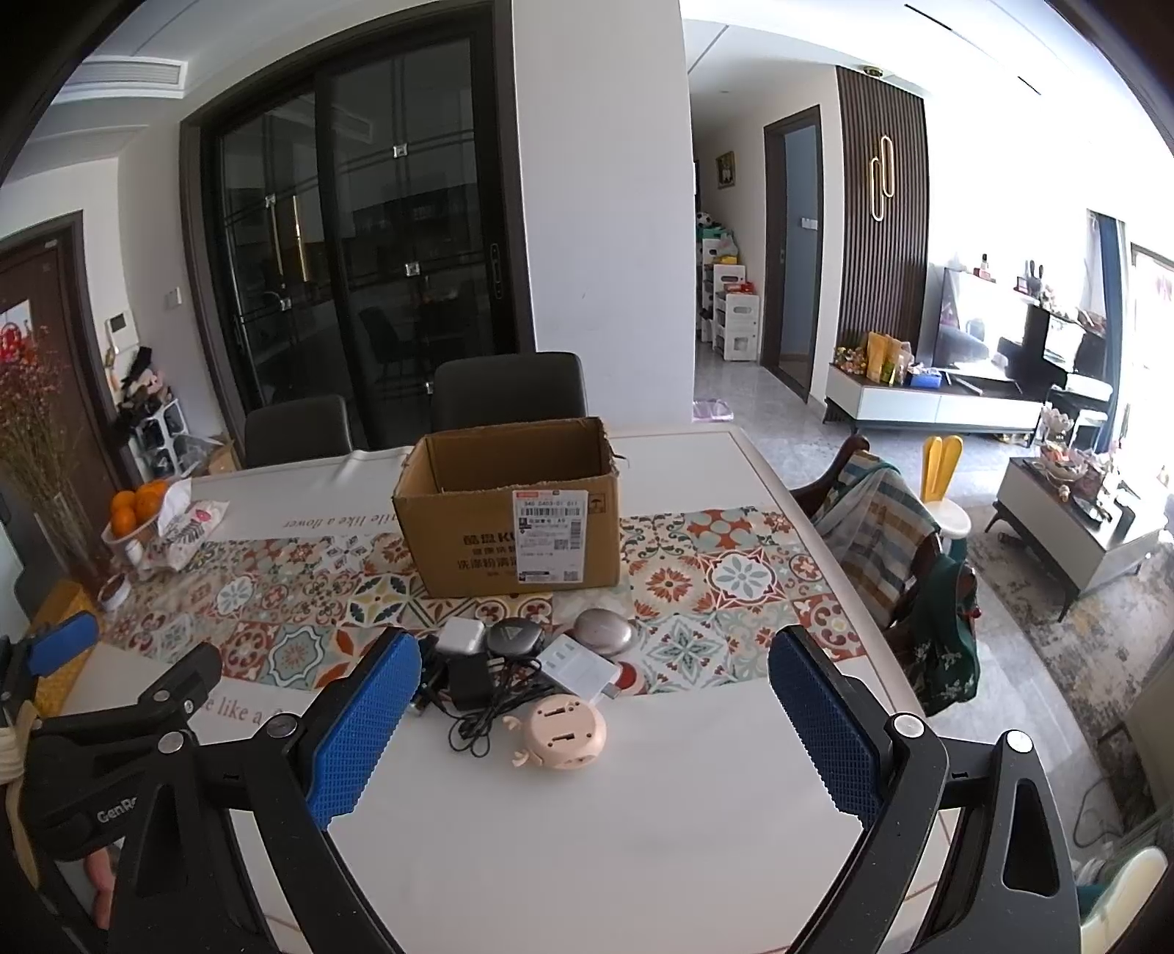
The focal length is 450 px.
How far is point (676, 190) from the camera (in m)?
1.283
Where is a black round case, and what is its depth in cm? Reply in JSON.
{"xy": [516, 637], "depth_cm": 43.6}
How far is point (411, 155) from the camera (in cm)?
121.1
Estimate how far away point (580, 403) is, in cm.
101.7
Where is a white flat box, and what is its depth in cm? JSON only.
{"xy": [580, 670], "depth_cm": 41.3}
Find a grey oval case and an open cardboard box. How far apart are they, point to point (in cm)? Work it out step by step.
Grey oval case: pixel (604, 632), depth ≈ 43.7 cm
Open cardboard box: pixel (514, 514), depth ≈ 45.5 cm
Gap across the image ≈ 14.7 cm
Depth gap = 45.5 − 43.7 = 1.8 cm
Distance = √(gap across the image² + depth gap²) = √(14.7² + 1.8²) = 14.8 cm
